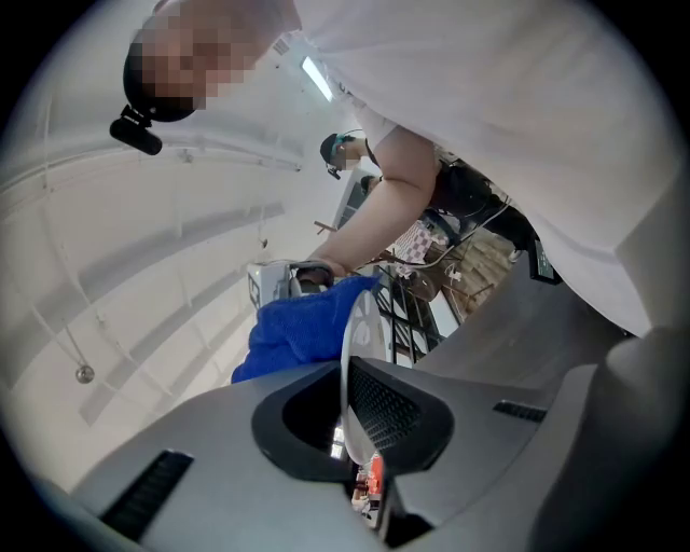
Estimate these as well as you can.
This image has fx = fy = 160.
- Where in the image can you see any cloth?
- (301, 335)
